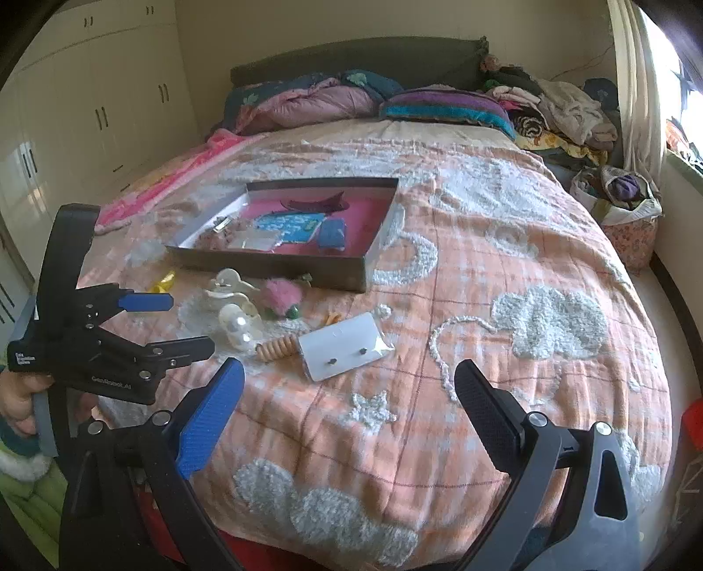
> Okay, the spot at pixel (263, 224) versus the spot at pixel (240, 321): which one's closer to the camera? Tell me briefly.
The closer one is the spot at pixel (240, 321).
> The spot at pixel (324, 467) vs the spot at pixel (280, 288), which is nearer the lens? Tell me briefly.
I'd say the spot at pixel (324, 467).
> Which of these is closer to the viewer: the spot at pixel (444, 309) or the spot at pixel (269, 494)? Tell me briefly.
The spot at pixel (269, 494) is in front.
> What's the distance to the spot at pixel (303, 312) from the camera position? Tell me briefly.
Looks like 10.4 inches.
